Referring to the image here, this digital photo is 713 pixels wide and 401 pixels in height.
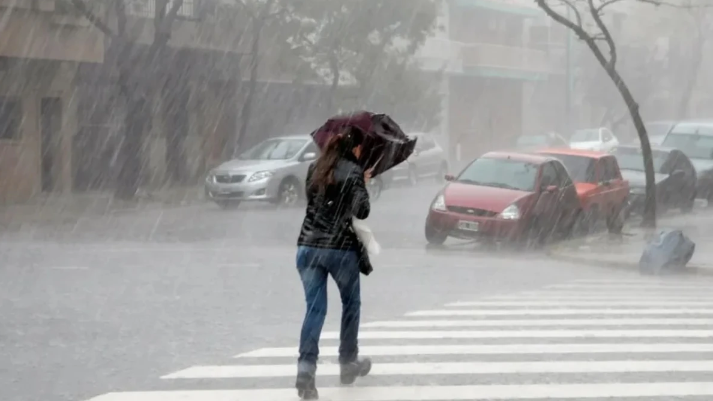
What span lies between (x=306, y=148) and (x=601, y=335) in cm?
1762

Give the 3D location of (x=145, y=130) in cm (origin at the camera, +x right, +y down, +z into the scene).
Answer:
(-551, -182, 3083)

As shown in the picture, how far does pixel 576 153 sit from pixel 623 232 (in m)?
2.07

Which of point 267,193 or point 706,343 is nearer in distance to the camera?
point 706,343

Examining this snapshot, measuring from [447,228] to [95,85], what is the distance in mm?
14333

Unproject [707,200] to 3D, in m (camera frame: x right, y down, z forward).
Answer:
(8.63, 0.00, 28.96)

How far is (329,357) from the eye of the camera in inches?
340

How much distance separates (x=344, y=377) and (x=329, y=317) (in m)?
3.47

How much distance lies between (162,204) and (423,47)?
21087 millimetres

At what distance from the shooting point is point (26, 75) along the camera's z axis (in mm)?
26586

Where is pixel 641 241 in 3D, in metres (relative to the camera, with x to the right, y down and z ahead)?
(4.74, 0.68, 19.59)

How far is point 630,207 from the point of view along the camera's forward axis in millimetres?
24041

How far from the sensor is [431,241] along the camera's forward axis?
18.6 meters

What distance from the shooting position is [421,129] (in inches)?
1661

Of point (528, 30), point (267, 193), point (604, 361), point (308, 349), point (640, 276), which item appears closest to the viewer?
point (308, 349)

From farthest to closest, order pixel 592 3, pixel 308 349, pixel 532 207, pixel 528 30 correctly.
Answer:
pixel 528 30 → pixel 592 3 → pixel 532 207 → pixel 308 349

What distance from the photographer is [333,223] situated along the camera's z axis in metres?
7.01

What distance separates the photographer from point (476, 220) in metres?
17.8

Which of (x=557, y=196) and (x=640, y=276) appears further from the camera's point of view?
(x=557, y=196)

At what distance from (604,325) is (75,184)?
20882mm

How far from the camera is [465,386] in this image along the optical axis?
764 cm

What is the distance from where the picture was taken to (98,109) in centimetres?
2973
